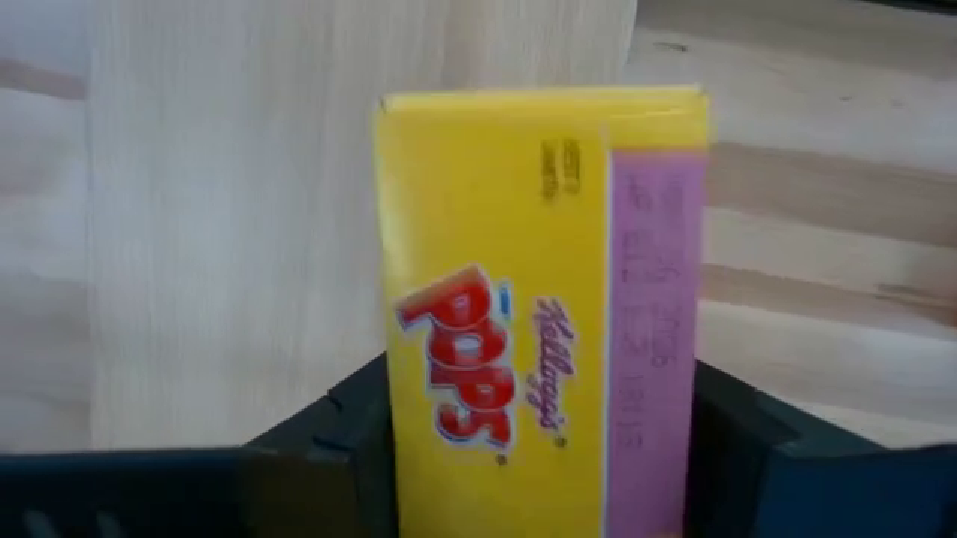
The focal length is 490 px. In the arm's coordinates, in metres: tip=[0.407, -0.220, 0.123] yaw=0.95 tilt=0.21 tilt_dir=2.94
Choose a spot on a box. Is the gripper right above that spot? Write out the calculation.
Box: at (540, 181)
Spot straight below the gripper: (534, 352)
Offset right in the picture ≈ 0.000 m
Offset up in the picture ≈ 0.037 m
Picture right, in the arm's axes = (cos(yaw), sin(yaw)) = (cos(0.95), sin(0.95)) = (0.582, 0.813)
Picture up, in the arm's axes = (-sin(yaw), cos(yaw)) = (-0.813, 0.582)
Move = offset right · picture right + offset up · picture up = 0.000 · (0.582, 0.813) + 0.037 · (-0.813, 0.582) = (-0.030, 0.022) m
Goal = tip + move = (0.407, -0.220) + (-0.030, 0.022) = (0.377, -0.198) m
Distance to move = √((-0.030)² + 0.022²) = 0.037 m
Lined up (within 0.02 m)? 0.037 ≥ 0.02, so no
